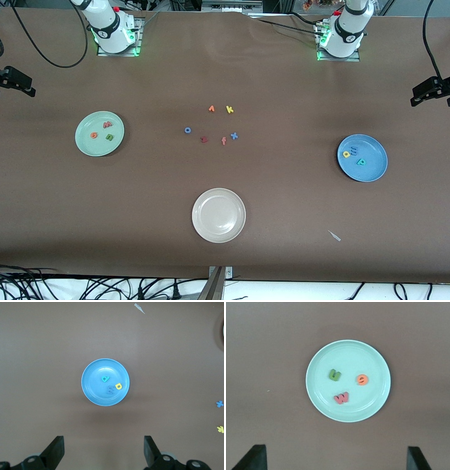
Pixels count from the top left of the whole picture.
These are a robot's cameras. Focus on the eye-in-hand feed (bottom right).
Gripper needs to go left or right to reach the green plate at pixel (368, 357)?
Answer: Right
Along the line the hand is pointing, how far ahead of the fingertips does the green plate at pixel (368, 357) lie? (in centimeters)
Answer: ~40.4 cm
